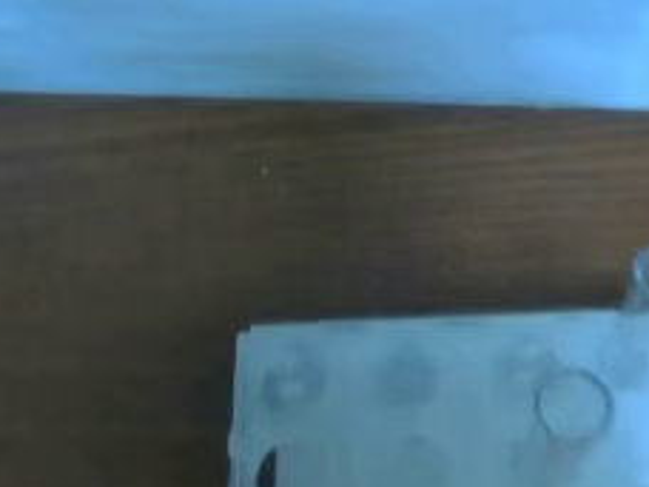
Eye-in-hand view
**how far apart the rack located at (584,457) and the point at (425,72)**
Around 0.207 m

**What's the distance from my viewpoint to the point at (277,309)?**
Around 0.353 m

**For this image, determine the depth of the rack located at (584,457).**
Around 0.222 m

**Any idea how far the point at (596,223) is from the point at (365,155)?**
Around 0.099 m

**Please tell me the depth of the point at (596,223) as seen from the camera.**
Around 0.360 m

**Is the point at (365,155) nearer to the camera than the point at (425,471), or the other way round?**
The point at (425,471)

**what is distance of the point at (425,72) to the camera**
Around 0.385 m

